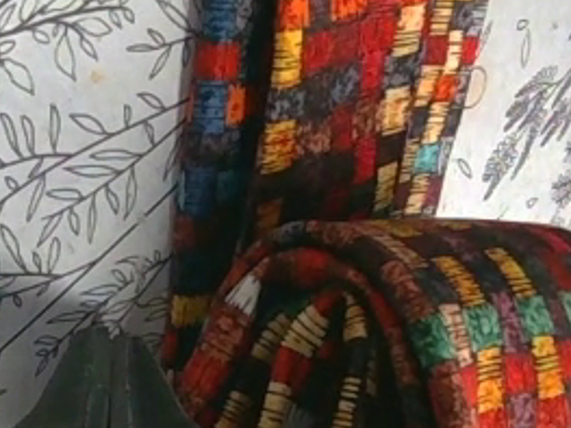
(1) From the camera's point of view, is the spot at (77,131) or the spot at (226,198) farther away?
Solution: The spot at (226,198).
(2) From the camera's point of view, is the spot at (409,22) or the spot at (96,392) farther away?
Solution: The spot at (409,22).
(3) From the camera's point of view, is the spot at (226,227) or the spot at (480,144) farther away?
Solution: The spot at (480,144).
(4) Estimate the camera's range to the spot at (105,114).
Solution: Approx. 135 millimeters.
